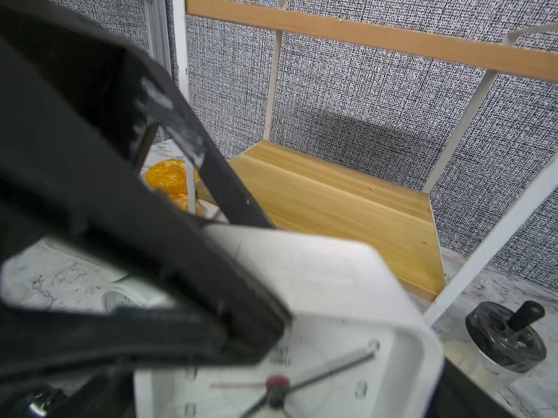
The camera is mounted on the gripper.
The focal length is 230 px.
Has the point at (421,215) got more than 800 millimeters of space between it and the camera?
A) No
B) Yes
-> A
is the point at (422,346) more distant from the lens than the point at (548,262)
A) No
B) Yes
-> A
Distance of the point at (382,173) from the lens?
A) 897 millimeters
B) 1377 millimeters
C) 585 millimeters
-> C
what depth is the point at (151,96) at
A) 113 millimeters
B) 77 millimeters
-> B
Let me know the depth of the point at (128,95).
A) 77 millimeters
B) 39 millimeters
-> A
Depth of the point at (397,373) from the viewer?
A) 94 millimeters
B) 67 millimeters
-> B
